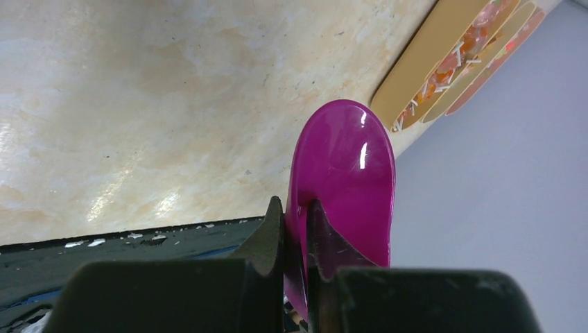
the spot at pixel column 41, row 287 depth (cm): 22
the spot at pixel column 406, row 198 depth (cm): 80
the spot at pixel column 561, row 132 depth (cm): 67
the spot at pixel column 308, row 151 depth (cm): 13
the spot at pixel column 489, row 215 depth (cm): 72
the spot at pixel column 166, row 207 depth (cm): 26
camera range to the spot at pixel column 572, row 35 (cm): 68
